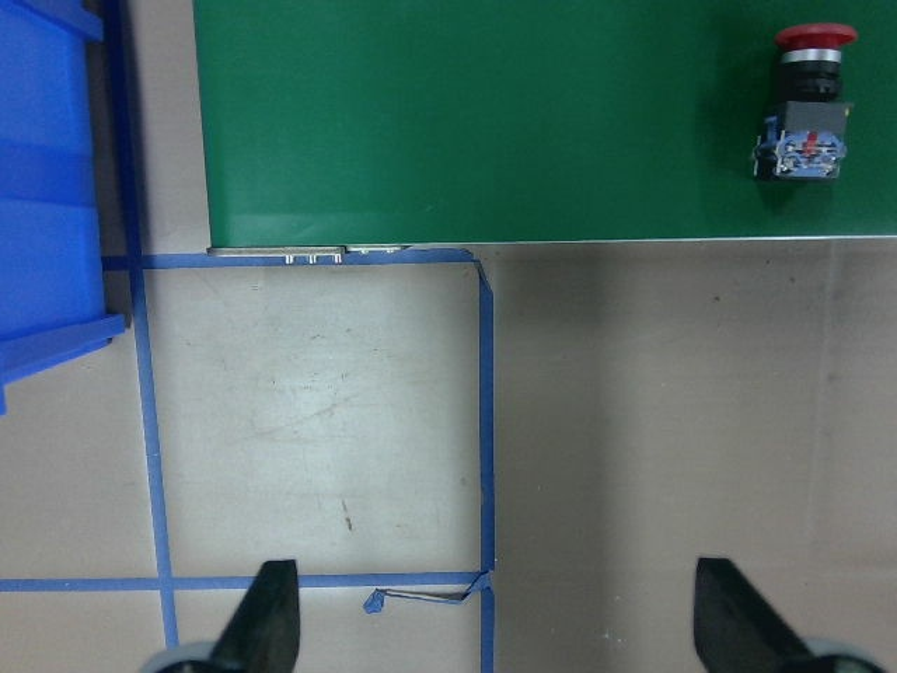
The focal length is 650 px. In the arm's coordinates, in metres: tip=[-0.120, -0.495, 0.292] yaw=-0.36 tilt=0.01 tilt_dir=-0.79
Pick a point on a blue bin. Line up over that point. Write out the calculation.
Blue bin: pixel (53, 321)
Where the gripper would land: (467, 369)
Gap right in the picture ≈ -0.247 m
Gap up in the picture ≈ 0.047 m
Picture right, in the arm's axes = (cos(yaw), sin(yaw)) = (cos(-0.36), sin(-0.36)) = (0.936, -0.352)
Picture up, in the arm's axes = (-sin(yaw), cos(yaw)) = (0.352, 0.936)
Move = gap right × picture right + gap up × picture up = -0.247 × (0.936, -0.352) + 0.047 × (0.352, 0.936) = (-0.215, 0.131) m
Goal = tip + move = (-0.120, -0.495) + (-0.215, 0.131) = (-0.335, -0.364) m
Length of the move = √((-0.215)² + 0.131²) = 0.252 m
Already lined up (within 0.02 m)? 0.252 ≥ 0.02, so no
